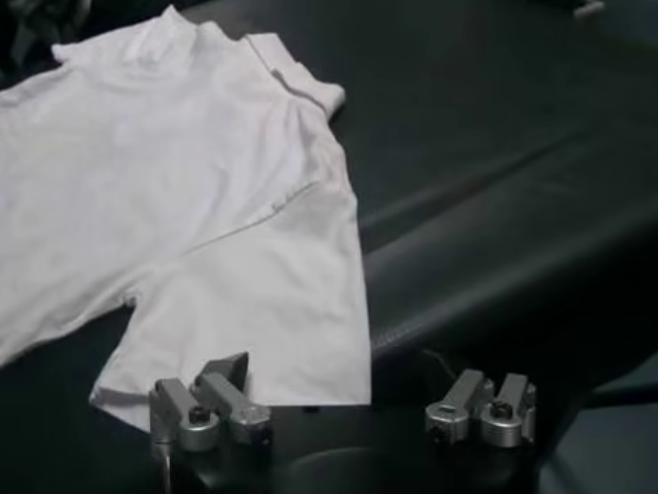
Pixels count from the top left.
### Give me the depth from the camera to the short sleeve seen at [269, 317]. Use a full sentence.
From the viewpoint of this photo, the short sleeve seen at [269, 317] is 27.1 centimeters away.

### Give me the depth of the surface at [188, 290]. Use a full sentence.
From the viewpoint of this photo, the surface at [188, 290] is 29.3 centimeters away.

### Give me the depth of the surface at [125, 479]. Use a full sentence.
From the viewpoint of this photo, the surface at [125, 479] is 23.2 centimeters away.

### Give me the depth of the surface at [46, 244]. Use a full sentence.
From the viewpoint of this photo, the surface at [46, 244] is 35.1 centimeters away.

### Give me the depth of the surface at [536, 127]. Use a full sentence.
From the viewpoint of this photo, the surface at [536, 127] is 34.4 centimeters away.

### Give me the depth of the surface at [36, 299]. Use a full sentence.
From the viewpoint of this photo, the surface at [36, 299] is 31.4 centimeters away.

